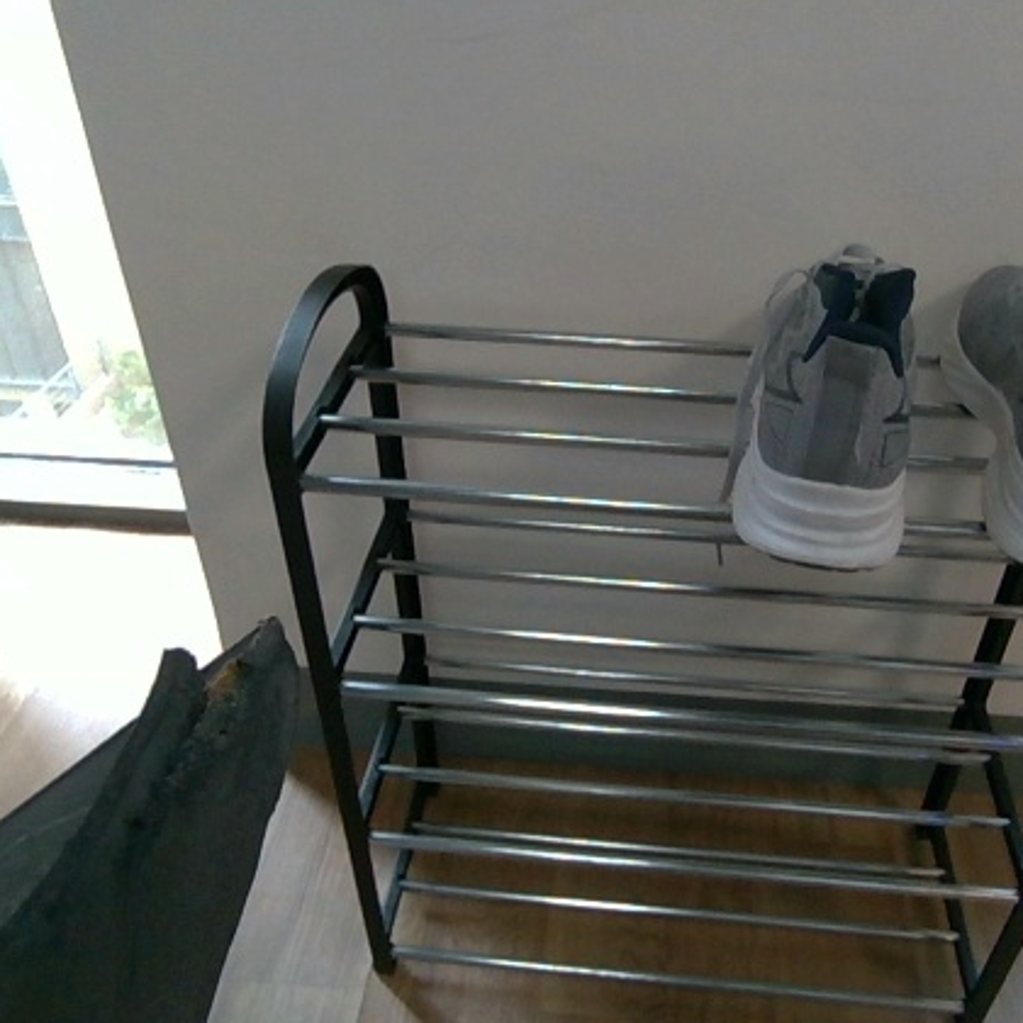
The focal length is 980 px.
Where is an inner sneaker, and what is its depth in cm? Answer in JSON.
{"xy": [829, 427], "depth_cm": 44.0}
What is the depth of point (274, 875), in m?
0.846
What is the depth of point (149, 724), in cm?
8.1
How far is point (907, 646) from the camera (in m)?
0.837
